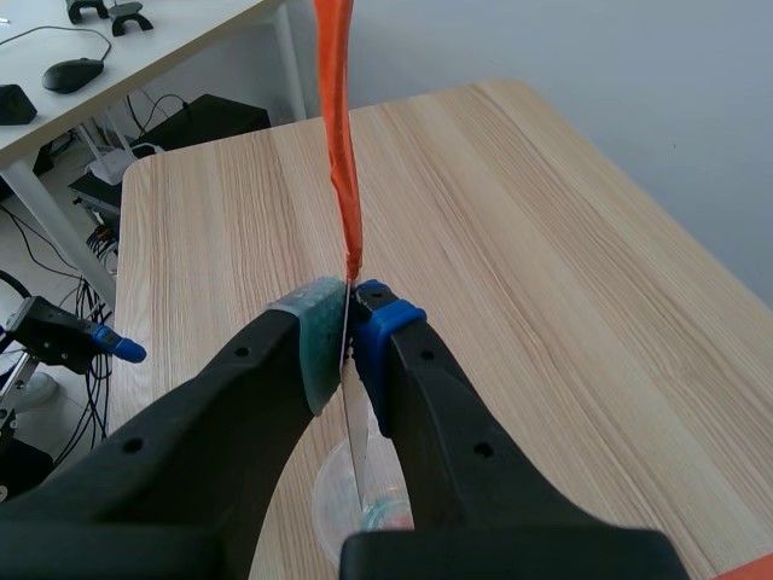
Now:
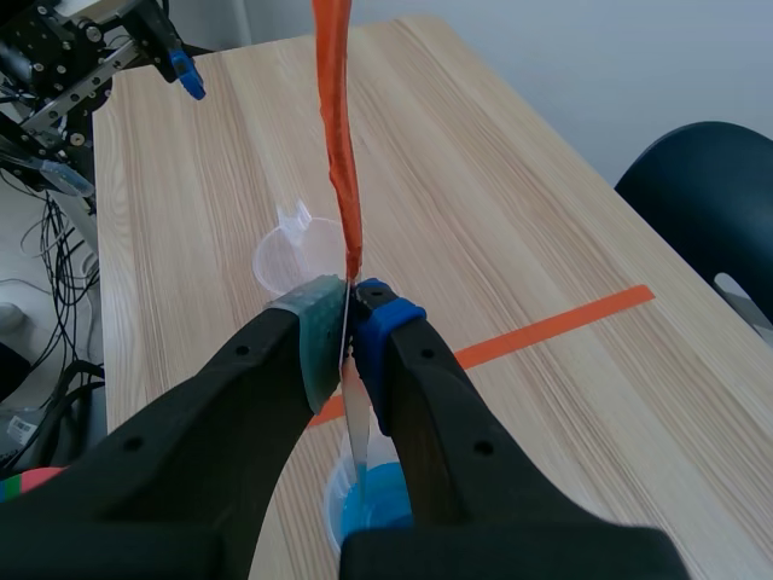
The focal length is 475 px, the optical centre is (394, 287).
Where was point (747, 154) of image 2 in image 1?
out of view
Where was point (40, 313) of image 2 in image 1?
[72, 384]
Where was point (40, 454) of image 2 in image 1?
out of view
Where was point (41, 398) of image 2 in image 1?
hidden
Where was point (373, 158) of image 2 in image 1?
[459, 276]
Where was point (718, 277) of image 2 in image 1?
out of view
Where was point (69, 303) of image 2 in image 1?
[101, 377]
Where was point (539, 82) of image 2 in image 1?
[632, 145]
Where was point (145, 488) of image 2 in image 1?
on the gripper
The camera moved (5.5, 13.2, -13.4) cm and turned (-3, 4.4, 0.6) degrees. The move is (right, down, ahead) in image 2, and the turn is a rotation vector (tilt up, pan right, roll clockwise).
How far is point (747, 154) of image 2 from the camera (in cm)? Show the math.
Match in image 1: out of view, so can't triangulate
Estimated depth ≈ 52.8 cm
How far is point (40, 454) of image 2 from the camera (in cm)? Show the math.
Match in image 1: out of view, so can't triangulate
Estimated depth ≈ 64.1 cm
